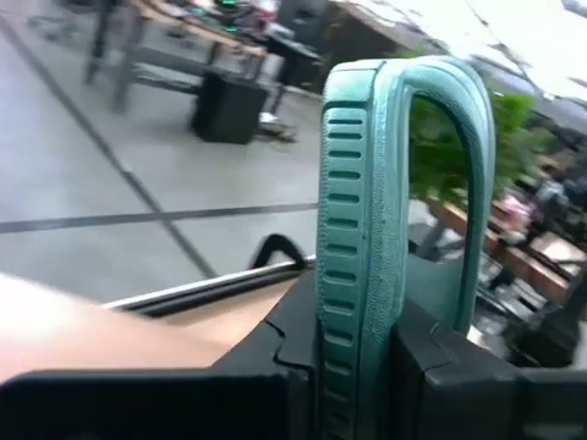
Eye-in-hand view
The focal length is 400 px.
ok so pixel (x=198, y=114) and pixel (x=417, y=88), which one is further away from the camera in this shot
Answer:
pixel (x=198, y=114)
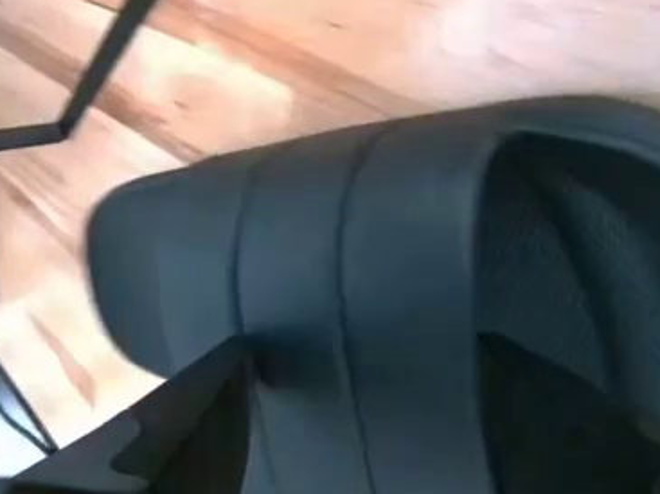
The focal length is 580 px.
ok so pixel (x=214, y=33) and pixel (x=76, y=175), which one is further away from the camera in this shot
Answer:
pixel (x=76, y=175)
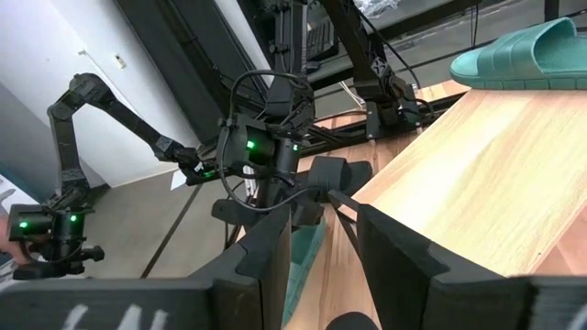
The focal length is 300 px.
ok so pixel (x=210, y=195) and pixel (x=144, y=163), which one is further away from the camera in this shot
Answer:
pixel (x=144, y=163)
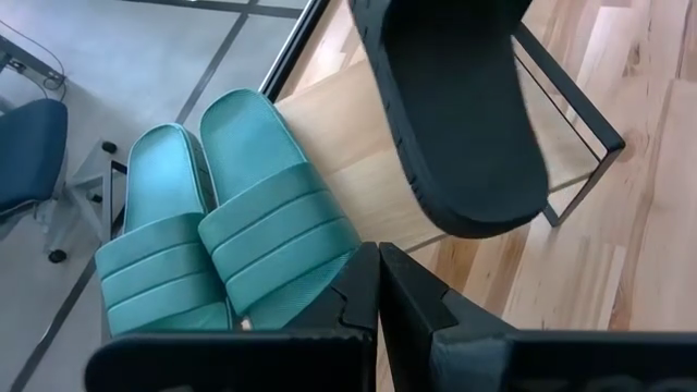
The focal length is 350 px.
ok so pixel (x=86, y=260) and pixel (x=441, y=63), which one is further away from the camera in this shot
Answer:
pixel (x=86, y=260)
